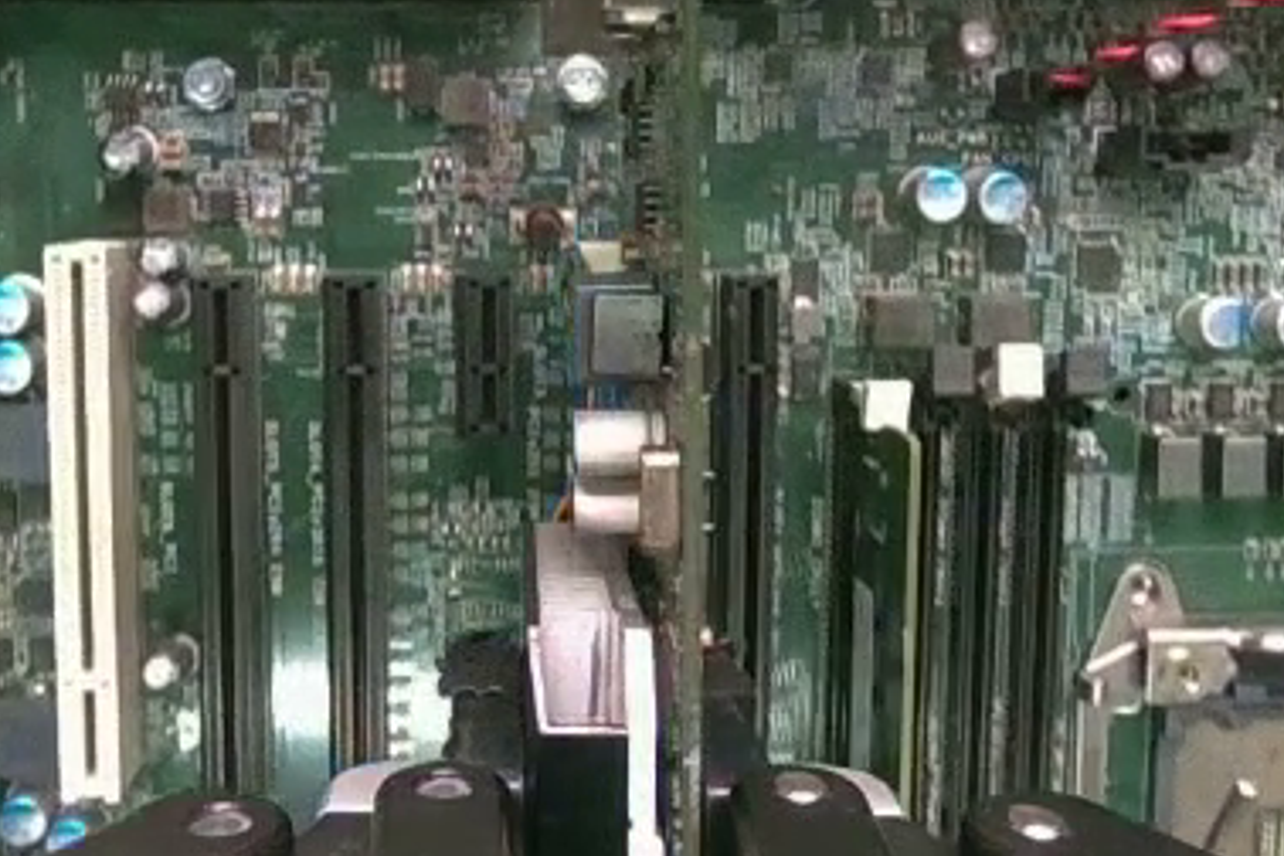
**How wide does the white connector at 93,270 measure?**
1.3 cm

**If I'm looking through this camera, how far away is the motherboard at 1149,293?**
21.5 cm

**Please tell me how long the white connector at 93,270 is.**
8.6 cm

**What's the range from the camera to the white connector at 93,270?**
19.7 cm

